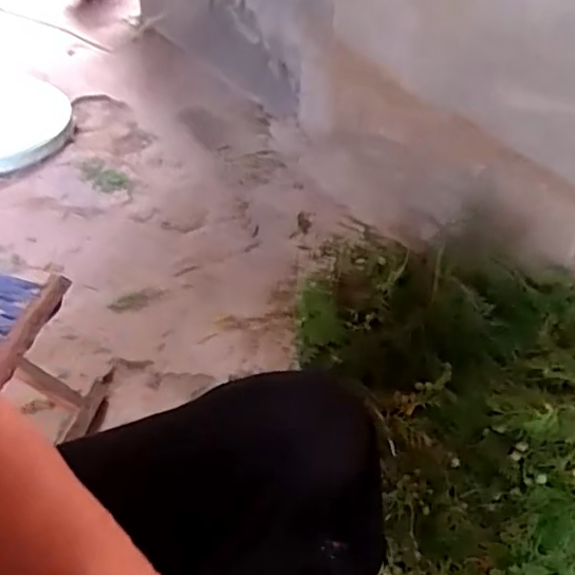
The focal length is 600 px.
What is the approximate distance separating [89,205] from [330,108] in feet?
1.66

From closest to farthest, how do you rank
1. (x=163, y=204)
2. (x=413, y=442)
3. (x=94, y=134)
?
(x=413, y=442) < (x=163, y=204) < (x=94, y=134)

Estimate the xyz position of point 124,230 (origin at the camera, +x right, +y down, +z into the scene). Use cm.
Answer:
(-30.3, -9.8, 122.9)

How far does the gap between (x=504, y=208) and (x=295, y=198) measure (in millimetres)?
431

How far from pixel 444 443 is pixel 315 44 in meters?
0.79

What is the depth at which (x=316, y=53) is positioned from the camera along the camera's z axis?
1202mm

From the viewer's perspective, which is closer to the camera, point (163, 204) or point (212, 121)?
point (163, 204)

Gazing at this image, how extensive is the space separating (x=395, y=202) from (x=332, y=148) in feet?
0.55

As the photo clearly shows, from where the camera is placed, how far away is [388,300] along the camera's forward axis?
37.85 inches

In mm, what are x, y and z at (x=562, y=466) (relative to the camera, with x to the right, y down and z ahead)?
(328, 211, 651)

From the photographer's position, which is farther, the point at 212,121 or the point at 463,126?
the point at 212,121

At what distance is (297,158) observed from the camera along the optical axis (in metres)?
1.32

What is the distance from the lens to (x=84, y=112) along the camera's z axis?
4.822 ft

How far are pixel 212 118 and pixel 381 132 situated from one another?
57.9 cm

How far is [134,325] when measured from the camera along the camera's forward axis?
1.04m

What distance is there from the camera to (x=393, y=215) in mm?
1213

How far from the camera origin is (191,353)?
1.00 m

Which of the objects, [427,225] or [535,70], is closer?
[535,70]

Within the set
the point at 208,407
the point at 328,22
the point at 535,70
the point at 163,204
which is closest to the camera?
the point at 208,407

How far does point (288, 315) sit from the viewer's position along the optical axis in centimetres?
104.6

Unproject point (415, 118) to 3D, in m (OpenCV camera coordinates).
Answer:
(0.232, -0.289, 1.093)

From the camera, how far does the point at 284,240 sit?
118.7 cm

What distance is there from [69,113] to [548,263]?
1.08m
